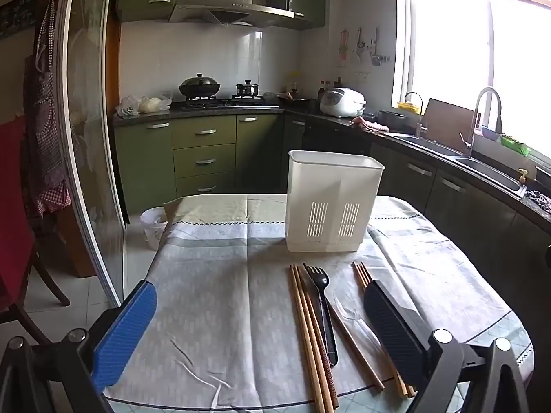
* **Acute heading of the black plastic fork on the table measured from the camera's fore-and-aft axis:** 9°
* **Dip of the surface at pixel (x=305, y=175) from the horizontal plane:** 87°
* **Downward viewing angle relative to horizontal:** 27°
